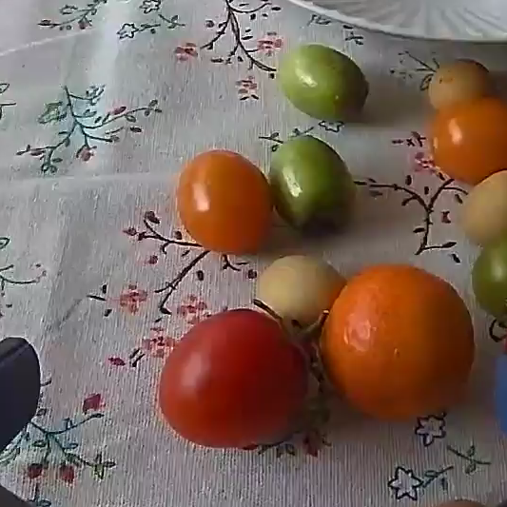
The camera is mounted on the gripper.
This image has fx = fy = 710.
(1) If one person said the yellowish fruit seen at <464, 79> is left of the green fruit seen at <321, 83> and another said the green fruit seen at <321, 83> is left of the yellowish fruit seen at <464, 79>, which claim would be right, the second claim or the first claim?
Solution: the second claim
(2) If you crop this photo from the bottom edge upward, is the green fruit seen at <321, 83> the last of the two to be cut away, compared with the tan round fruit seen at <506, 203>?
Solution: yes
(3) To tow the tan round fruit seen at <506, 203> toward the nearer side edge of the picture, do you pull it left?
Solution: no
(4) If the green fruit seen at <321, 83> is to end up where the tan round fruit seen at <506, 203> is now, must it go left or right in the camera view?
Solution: right
